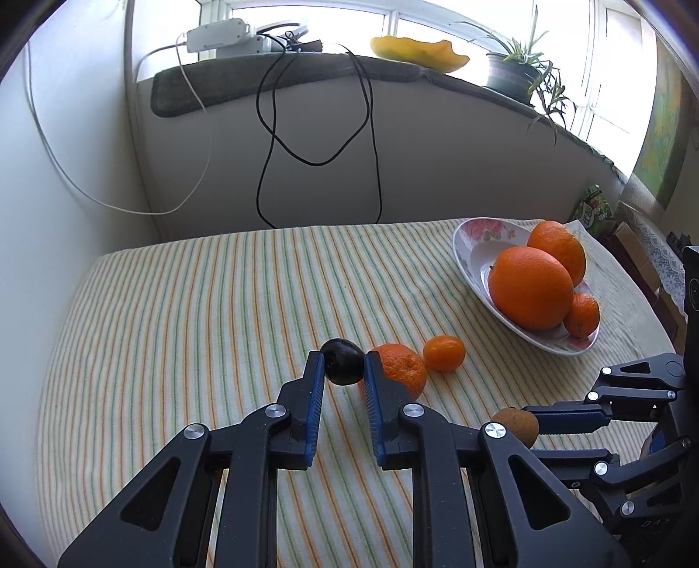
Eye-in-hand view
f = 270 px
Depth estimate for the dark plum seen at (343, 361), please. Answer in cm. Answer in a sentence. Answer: The dark plum seen at (343, 361) lies at roughly 12.1 cm from the camera.
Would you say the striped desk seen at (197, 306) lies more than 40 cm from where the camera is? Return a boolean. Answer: false
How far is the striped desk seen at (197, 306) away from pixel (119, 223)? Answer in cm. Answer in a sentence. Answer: The vector from the striped desk seen at (197, 306) to pixel (119, 223) has a length of 24.4 cm.
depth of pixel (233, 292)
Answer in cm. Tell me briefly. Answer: Pixel (233, 292) lies at roughly 20.0 cm from the camera.
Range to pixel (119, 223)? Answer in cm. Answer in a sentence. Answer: In this image, the depth of pixel (119, 223) is roughly 27.1 cm.
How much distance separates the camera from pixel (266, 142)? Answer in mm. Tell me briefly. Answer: Pixel (266, 142) appears at a camera distance of 357 mm.
